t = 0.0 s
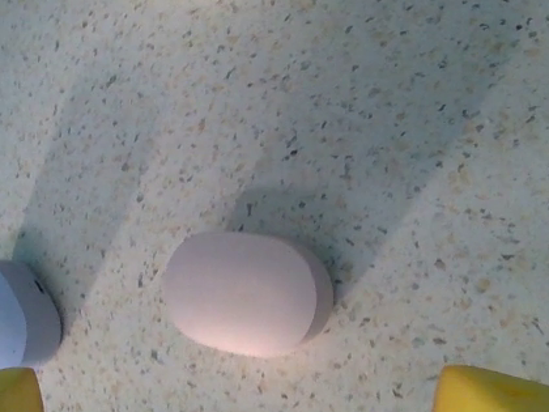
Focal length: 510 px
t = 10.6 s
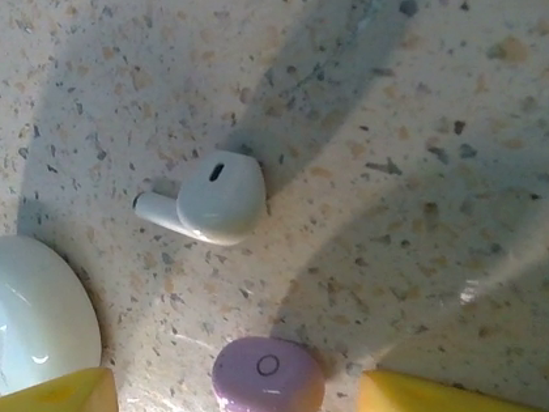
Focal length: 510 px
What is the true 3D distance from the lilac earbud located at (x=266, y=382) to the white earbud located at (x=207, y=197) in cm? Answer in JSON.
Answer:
{"result_cm": 3.4}
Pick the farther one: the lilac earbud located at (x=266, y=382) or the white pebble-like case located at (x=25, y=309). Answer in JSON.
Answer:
{"result": "white pebble-like case"}
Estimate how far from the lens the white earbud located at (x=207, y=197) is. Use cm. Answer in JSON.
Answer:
{"result_cm": 8.5}
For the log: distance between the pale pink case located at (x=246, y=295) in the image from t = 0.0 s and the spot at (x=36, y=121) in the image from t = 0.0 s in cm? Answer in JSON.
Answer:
{"result_cm": 16.4}
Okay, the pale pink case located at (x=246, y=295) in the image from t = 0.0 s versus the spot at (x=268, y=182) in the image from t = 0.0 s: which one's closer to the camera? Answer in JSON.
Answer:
{"result": "pale pink case located at (x=246, y=295) in the image from t = 0.0 s"}
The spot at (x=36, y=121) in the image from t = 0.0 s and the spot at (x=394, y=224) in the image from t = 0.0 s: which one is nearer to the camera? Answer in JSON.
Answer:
{"result": "spot at (x=394, y=224) in the image from t = 0.0 s"}
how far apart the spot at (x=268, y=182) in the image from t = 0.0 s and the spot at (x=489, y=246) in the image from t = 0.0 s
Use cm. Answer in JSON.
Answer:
{"result_cm": 8.0}
